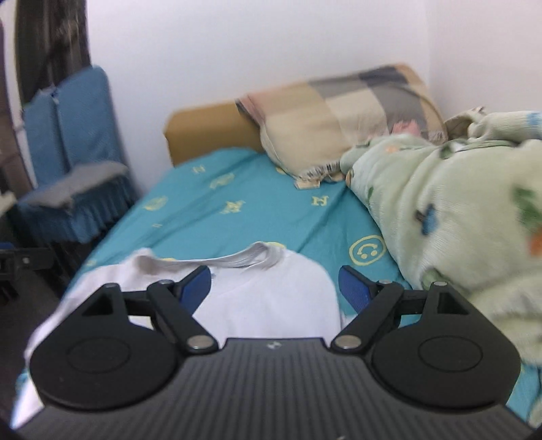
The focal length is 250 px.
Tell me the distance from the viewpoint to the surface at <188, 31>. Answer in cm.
It's about 78.2 cm away.
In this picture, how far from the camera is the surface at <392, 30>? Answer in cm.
73.7 cm.
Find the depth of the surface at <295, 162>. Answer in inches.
Approximately 26.1 in.
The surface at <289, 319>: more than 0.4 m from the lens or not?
Nope
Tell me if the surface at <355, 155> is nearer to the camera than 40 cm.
Nope
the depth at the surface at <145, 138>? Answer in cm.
102.4 cm.
